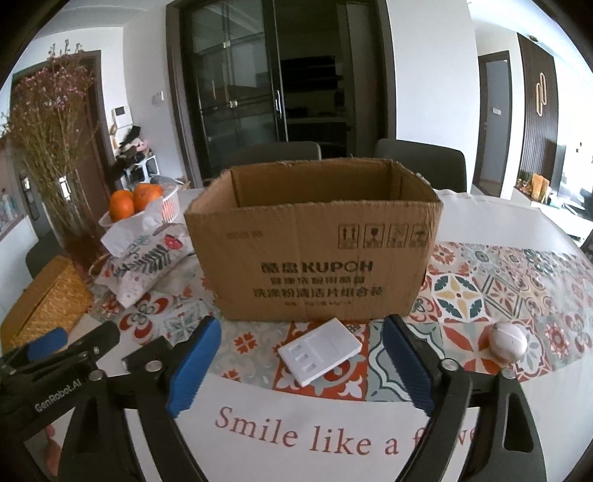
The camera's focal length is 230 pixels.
viewer distance to the spot at pixel 169,330 = 26.0 cm
viewer distance to the spot at pixel 344,93 = 135.8 cm
viewer distance to the spot at pixel 278,136 = 148.3 cm
